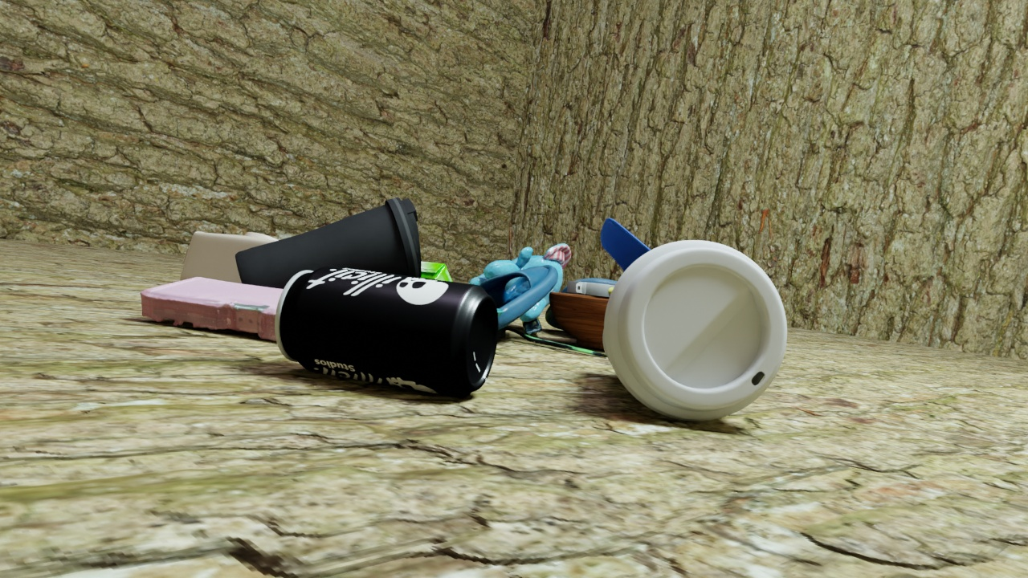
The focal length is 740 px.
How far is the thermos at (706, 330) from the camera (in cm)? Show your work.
Edge pixels: (603, 329), (788, 329)
Actual span across the view ≈ 15.5 cm
Span in pixels = 788 - 603 = 185 px
Depth = focal length × actual span / span in pixels = 740 × 15.5 / 185 = 62.0 cm
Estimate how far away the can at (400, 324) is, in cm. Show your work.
Edge pixels: (277, 312), (496, 347)
Actual span across the view ≈ 16.1 cm
Span in pixels = √((496 - 277)² + (347 - 312)²) = 222 px
Depth = focal length × actual span / span in pixels = 740 × 16.1 / 222 = 53.7 cm
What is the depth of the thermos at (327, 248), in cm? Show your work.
Edge pixels: (235, 255), (419, 240)
Actual span across the view ≈ 22.8 cm
Span in pixels = √((419 - 235)² + (255 - 240)²) = 185 px
Depth = focal length × actual span / span in pixels = 740 × 22.8 / 185 = 91.2 cm
